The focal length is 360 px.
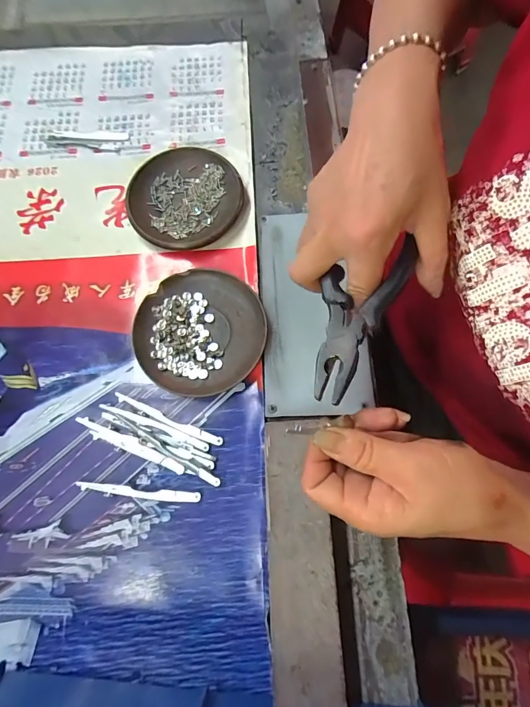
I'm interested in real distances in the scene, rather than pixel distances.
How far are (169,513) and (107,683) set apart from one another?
116mm

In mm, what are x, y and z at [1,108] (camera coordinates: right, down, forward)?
(-306, -287, 417)

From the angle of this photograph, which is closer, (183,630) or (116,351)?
(183,630)

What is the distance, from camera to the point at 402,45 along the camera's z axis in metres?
0.204

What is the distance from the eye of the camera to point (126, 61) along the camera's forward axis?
0.421 meters

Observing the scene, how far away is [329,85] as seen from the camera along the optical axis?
1.295 feet

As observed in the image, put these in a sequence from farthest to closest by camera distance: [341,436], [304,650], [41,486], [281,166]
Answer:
1. [281,166]
2. [41,486]
3. [304,650]
4. [341,436]

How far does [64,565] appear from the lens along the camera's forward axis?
30.8 centimetres

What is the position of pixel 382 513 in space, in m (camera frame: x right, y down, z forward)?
(0.066, 0.088, 0.209)

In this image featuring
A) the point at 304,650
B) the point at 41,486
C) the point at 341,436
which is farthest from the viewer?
the point at 41,486

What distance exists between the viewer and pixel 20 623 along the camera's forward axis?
302 mm

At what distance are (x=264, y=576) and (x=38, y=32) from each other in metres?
0.653

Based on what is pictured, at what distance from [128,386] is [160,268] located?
4.62 inches

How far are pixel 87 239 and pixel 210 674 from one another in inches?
15.22

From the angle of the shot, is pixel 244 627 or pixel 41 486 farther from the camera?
pixel 41 486

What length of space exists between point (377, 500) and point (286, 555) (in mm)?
98

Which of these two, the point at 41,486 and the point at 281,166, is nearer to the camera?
the point at 41,486

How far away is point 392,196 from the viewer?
8.12 inches

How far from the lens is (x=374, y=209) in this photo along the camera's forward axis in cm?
20.8

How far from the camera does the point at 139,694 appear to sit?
282 millimetres

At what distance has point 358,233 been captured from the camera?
0.215 m

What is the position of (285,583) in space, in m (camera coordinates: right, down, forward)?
(0.015, 0.159, 0.268)

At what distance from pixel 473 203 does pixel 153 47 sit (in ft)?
1.414
